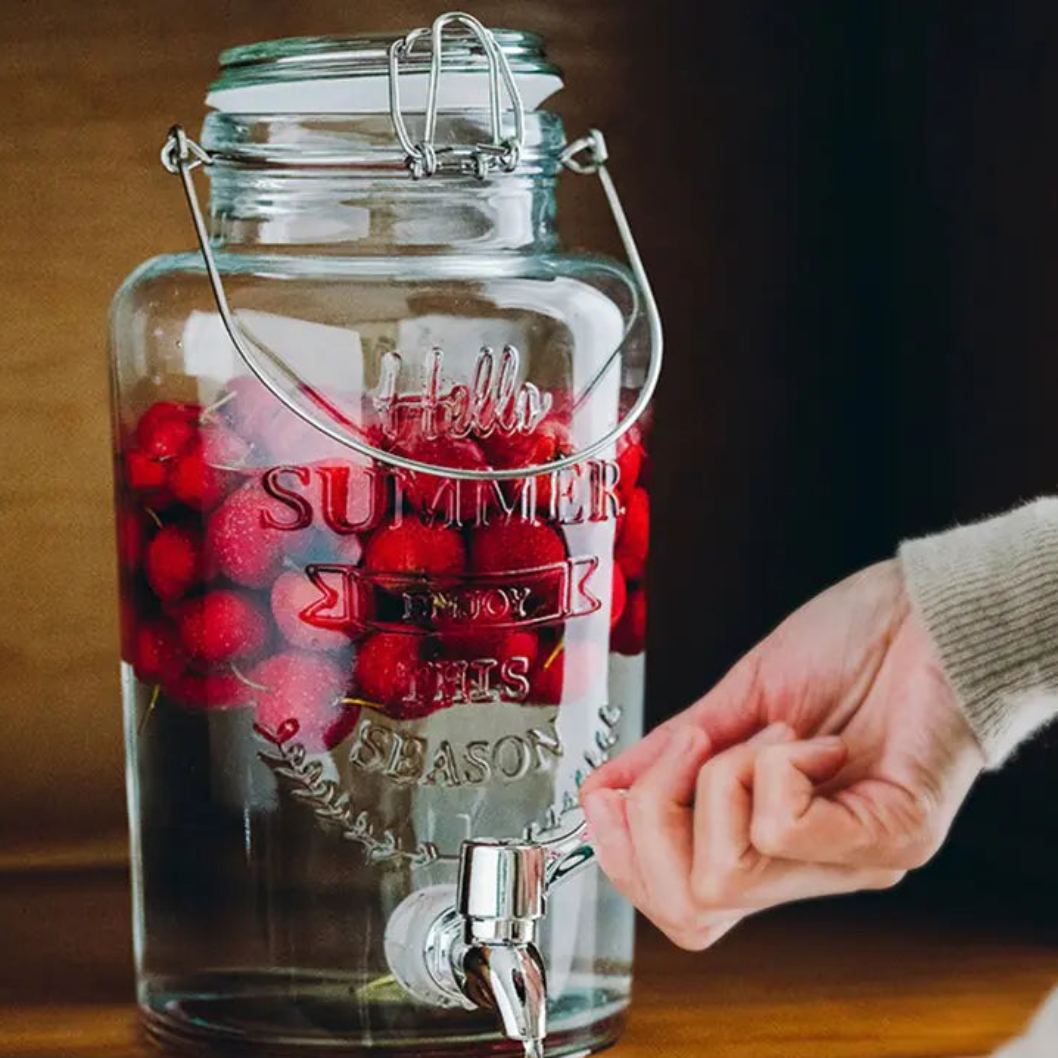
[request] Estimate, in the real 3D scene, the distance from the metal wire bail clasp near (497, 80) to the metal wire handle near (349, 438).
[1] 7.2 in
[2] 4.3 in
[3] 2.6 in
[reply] 2
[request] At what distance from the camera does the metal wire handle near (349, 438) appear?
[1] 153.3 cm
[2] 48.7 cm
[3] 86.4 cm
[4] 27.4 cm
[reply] 3
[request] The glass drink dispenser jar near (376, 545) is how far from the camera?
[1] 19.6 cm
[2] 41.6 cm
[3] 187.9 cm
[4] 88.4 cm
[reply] 4
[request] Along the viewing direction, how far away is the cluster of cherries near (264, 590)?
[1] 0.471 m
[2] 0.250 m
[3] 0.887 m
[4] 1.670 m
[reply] 3
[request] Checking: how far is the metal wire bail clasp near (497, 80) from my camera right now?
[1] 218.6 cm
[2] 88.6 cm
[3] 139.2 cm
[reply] 2
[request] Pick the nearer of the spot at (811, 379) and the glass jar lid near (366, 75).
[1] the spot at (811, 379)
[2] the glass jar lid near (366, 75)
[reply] 2
